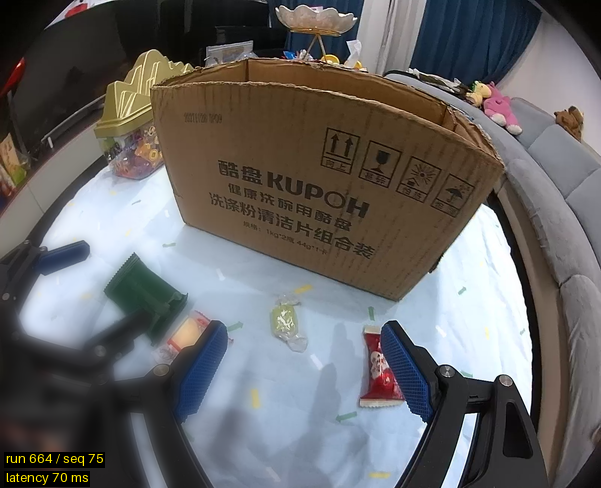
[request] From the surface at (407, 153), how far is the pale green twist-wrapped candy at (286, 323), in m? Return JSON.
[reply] {"value_m": 0.141}
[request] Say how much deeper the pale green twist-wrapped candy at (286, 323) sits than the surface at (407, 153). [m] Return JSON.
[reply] {"value_m": 0.077}
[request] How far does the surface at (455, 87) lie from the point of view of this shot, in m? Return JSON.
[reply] {"value_m": 1.256}
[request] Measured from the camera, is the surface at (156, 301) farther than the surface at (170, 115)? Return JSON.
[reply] {"value": true}
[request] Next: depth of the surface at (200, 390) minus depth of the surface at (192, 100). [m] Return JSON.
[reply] {"value_m": -0.029}
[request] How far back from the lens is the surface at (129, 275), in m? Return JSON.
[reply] {"value_m": 0.176}
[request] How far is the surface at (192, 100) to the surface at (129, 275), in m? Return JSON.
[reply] {"value_m": 0.167}
